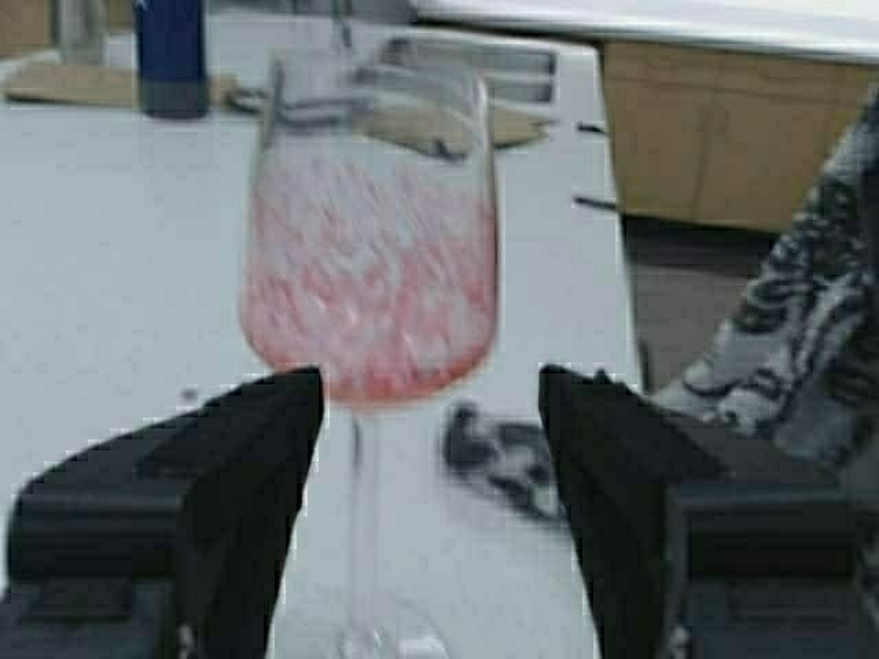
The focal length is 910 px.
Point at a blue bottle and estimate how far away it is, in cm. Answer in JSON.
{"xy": [172, 72], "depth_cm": 108.7}
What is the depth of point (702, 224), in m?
3.578
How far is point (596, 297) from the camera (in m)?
0.684
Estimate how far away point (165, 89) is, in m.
1.095
